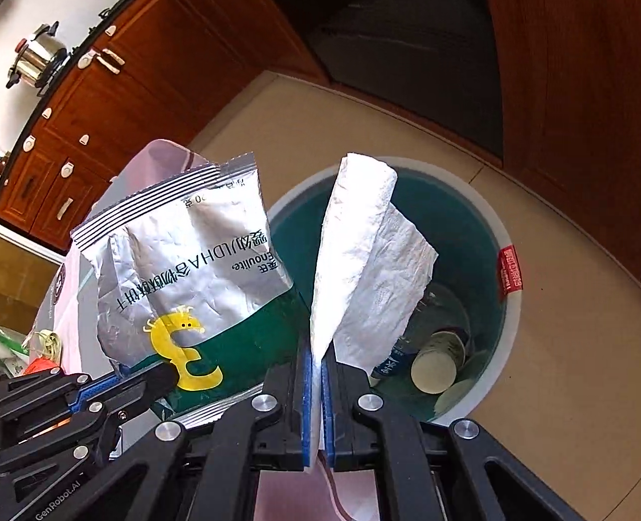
| which nearer the spot at pixel x=366, y=354 vs the paper cup near x=436, y=362 | spot at pixel x=366, y=354 |
| extra camera distance the spot at pixel x=498, y=50 compared to the bin near x=511, y=324 (m) | 0.14 |
| the spot at pixel x=502, y=301 camera range (m) | 0.18 |
